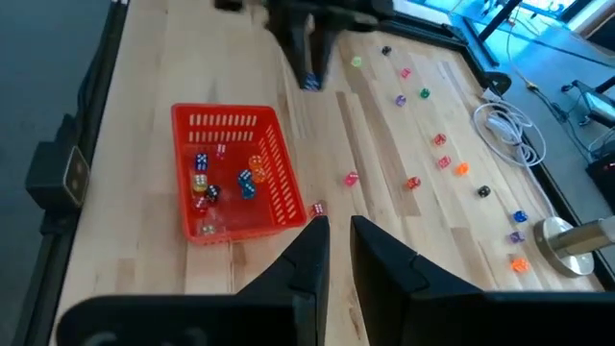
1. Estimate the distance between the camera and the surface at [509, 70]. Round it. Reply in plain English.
The surface at [509, 70] sits about 3.08 m away.
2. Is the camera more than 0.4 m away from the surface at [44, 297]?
nope
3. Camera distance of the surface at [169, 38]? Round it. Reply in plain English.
Close to 0.45 m.
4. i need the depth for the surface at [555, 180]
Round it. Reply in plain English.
Looks like 0.60 m.
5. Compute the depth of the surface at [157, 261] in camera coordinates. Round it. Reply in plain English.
Maybe 0.29 m.
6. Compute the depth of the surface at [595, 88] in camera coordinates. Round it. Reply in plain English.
About 3.38 m from the camera.
